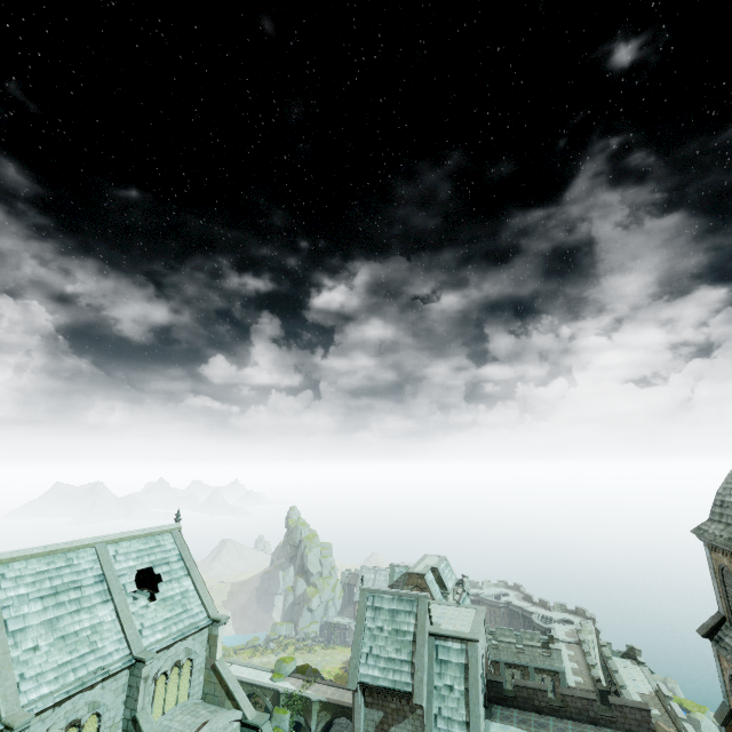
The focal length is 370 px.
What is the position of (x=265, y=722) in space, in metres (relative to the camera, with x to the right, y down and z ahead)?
(-6.34, 22.59, 23.20)

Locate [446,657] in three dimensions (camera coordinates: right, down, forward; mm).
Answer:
(5759, 20790, 26141)

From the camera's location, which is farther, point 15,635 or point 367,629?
point 367,629

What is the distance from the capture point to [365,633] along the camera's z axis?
1088 inches

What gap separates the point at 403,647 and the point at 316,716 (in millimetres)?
37203

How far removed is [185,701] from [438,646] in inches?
677

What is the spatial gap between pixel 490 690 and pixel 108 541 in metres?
30.6

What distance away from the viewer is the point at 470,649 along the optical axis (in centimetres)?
2584

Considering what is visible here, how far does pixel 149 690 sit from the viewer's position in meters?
21.5

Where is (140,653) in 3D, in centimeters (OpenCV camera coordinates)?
(-1276, 1625, 2067)

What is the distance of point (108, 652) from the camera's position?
2002cm

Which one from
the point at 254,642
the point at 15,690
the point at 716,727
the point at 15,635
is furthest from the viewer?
the point at 254,642

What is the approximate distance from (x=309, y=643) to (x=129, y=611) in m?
68.1

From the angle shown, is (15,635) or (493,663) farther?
(493,663)

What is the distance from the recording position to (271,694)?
52594 millimetres

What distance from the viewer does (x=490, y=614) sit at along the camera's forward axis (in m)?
74.4

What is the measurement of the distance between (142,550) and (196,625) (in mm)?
6333

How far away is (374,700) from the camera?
2559 cm

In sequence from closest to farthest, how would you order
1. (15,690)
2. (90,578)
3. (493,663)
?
(15,690) < (90,578) < (493,663)

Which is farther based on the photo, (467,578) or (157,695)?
(467,578)

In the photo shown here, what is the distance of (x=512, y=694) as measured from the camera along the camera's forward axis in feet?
92.8

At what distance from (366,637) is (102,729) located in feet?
53.0

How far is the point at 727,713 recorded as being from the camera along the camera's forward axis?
22797mm
